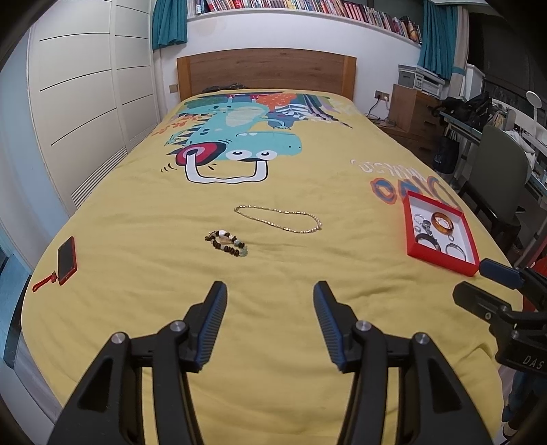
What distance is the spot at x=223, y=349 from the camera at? Relative to the camera, the spot at x=223, y=349 sits at a depth of 25.2 cm.
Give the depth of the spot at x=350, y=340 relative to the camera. From the look of it, the spot at x=350, y=340 is 7.2 cm from the camera.
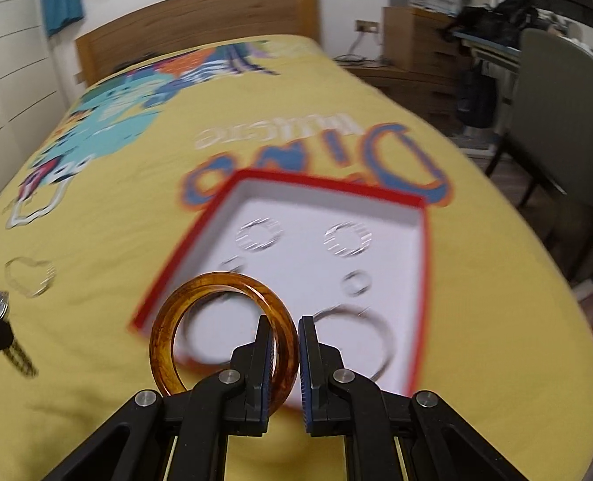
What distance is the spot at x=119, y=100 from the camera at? Relative to the camera, the spot at x=119, y=100 sits at a depth of 84.6 cm.
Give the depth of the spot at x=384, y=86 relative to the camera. From the look of it, the spot at x=384, y=86 is 131.9 cm from the camera.
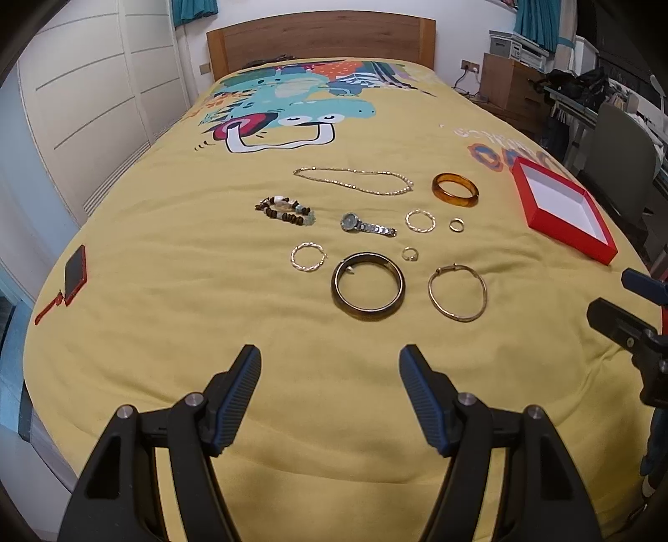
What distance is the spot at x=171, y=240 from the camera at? Relative to the camera, the spot at x=171, y=240 sits at a depth of 31.7 cm.
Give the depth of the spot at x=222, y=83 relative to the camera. From the look of it, the spot at x=222, y=83 is 105.6 cm from the camera.
